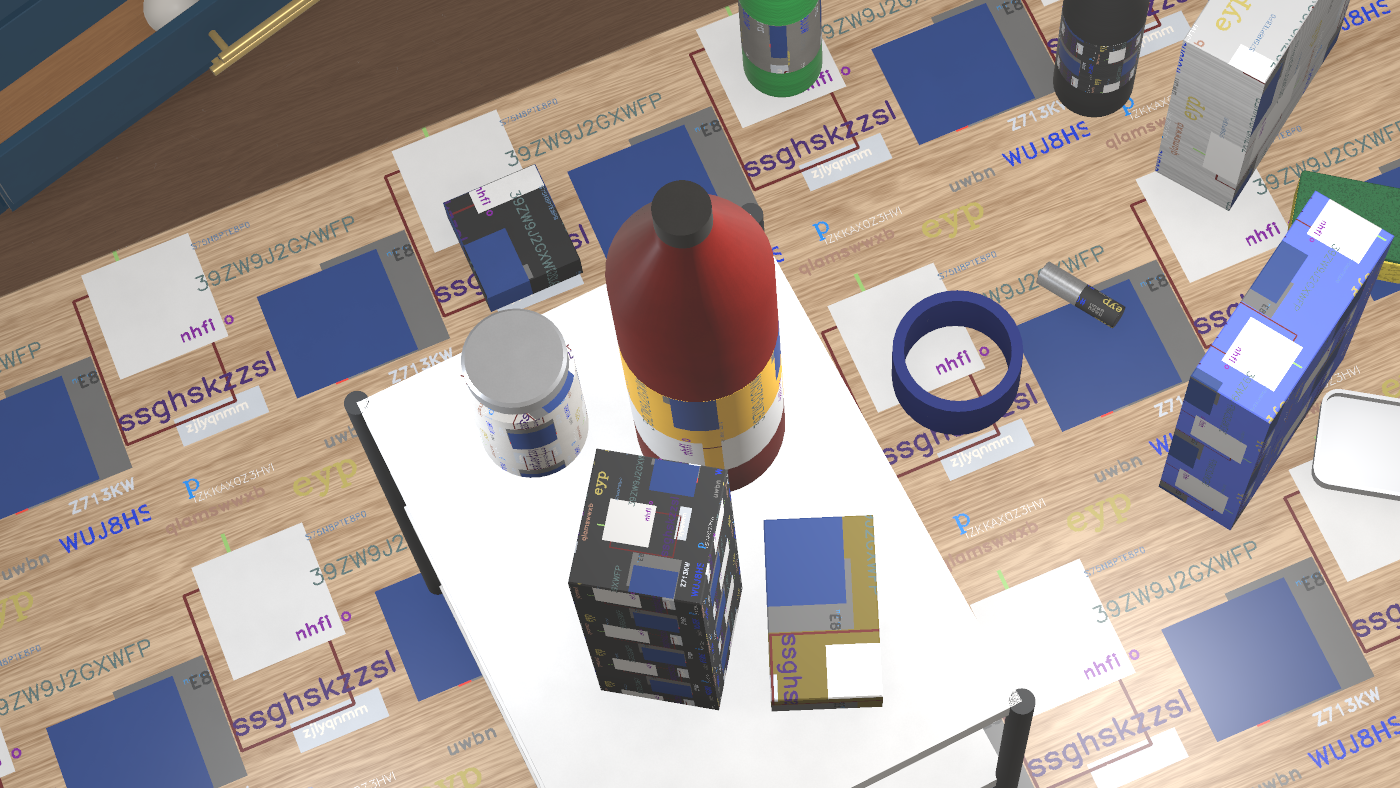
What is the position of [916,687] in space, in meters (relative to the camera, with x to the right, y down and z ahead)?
(0.123, 0.167, 1.709)

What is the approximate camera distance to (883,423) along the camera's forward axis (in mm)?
2158

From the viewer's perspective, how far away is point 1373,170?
2.21m

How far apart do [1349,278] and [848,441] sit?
0.39 metres

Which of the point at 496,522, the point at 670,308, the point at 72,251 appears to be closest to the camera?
the point at 670,308

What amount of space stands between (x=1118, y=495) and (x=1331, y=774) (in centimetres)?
24.4

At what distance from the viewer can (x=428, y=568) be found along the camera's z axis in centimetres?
207.1

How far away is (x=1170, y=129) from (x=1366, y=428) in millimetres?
254

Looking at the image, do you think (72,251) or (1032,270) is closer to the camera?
(1032,270)

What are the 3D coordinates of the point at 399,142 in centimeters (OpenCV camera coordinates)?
(-22.6, -18.9, 225.6)

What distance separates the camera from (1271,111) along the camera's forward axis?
211.7cm

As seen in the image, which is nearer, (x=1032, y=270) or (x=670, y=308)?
(x=670, y=308)

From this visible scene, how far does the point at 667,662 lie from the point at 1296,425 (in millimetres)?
664

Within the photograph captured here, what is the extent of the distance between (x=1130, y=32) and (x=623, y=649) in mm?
720

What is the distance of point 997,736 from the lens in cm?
207.3

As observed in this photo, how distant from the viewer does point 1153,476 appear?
2.13 metres

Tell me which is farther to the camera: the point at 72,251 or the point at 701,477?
the point at 72,251

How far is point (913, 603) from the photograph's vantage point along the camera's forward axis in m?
1.73

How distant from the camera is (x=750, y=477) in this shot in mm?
1747

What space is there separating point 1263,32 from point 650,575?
2.375 ft

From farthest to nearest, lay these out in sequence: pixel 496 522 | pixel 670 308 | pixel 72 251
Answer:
pixel 72 251 → pixel 496 522 → pixel 670 308

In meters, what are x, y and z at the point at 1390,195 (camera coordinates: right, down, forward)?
(0.496, -0.142, 2.157)

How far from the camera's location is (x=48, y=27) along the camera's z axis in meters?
2.89
